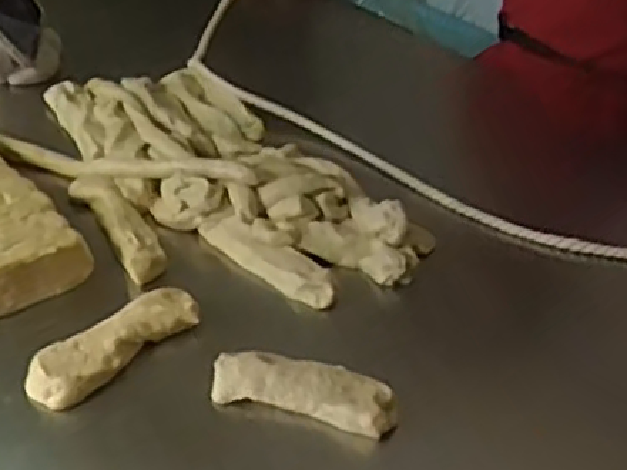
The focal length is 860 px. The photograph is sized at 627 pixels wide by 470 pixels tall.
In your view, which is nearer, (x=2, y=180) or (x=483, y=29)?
(x=2, y=180)

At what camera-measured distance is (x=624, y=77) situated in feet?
3.550

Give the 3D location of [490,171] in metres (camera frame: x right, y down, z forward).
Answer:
(0.264, -0.095, 1.278)

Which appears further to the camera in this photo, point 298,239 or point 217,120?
point 217,120

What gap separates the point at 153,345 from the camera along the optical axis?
2.285 ft

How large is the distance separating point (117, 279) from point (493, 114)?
0.676 m

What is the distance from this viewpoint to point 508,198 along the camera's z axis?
49.33 inches

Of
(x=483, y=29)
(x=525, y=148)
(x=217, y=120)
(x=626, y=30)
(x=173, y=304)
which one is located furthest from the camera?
(x=483, y=29)

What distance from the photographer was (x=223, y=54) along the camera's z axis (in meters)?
1.370

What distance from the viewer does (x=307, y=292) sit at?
29.20 inches

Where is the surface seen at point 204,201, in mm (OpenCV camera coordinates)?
(-100, -31, 792)

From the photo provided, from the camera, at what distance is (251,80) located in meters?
1.385

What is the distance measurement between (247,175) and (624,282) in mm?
364

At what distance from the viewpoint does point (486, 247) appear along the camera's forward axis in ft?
2.781

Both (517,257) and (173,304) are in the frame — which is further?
(517,257)

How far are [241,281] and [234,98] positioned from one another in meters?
0.281

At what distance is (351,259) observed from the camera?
2.540 feet

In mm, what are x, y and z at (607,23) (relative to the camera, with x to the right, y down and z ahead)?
(370, -266, 1077)

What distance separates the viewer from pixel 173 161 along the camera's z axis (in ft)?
2.745

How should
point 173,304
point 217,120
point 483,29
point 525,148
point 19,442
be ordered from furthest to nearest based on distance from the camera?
point 483,29 > point 525,148 > point 217,120 > point 173,304 > point 19,442

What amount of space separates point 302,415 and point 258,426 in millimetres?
41

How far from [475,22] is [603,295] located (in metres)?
1.196

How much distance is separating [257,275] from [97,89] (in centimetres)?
34.5
